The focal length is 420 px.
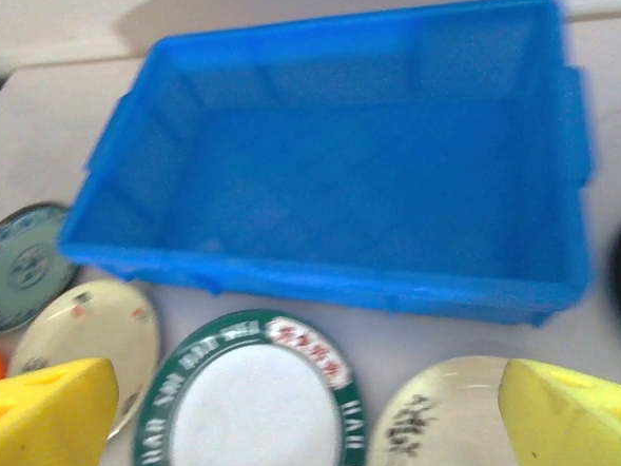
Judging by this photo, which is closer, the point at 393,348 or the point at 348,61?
the point at 393,348

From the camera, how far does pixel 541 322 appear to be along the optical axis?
0.267 metres

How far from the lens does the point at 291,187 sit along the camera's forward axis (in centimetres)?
40.0

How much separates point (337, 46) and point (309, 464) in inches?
13.37

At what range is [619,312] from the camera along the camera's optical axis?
0.273 metres

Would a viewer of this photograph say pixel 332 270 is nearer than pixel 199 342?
Yes

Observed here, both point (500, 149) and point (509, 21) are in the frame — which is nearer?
point (509, 21)

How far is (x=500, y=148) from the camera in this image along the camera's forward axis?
361mm

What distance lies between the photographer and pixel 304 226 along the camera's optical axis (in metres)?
0.376

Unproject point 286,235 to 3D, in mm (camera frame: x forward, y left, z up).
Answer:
(376, 22, -2)

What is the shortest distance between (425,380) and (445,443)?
0.041 m

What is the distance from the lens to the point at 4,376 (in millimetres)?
372

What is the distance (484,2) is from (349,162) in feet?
0.548

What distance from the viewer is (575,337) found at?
0.286m

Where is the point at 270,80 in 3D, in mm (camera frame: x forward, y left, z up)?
(419, 41, 155)

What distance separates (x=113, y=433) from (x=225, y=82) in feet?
1.117

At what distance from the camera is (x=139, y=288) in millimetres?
394

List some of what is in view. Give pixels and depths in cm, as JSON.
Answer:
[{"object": "cream plate", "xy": [442, 427], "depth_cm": 27.8}, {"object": "green-rimmed plate", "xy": [247, 406], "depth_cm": 31.4}]
